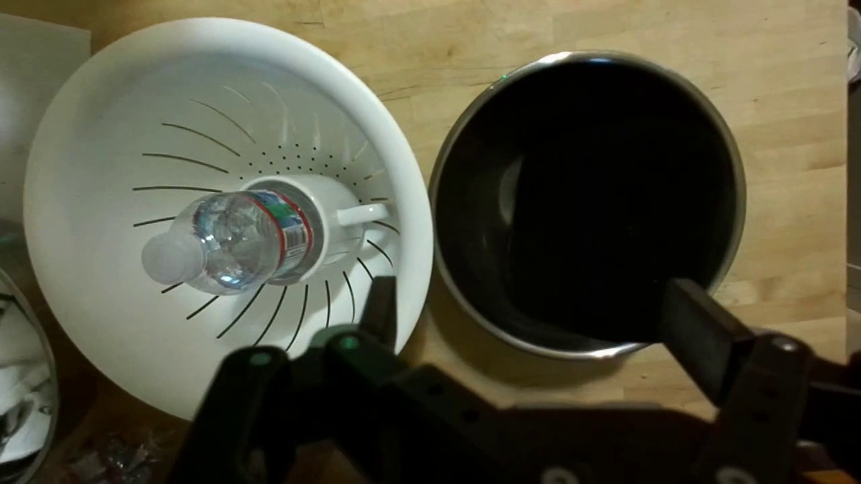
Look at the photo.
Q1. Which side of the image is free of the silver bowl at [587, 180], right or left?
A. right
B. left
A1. B. left

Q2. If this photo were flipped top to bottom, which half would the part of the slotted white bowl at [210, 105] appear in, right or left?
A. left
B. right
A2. A. left

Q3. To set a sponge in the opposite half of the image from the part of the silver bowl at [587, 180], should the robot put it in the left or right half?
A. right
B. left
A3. B. left

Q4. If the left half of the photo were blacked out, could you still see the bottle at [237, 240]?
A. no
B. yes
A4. A. no

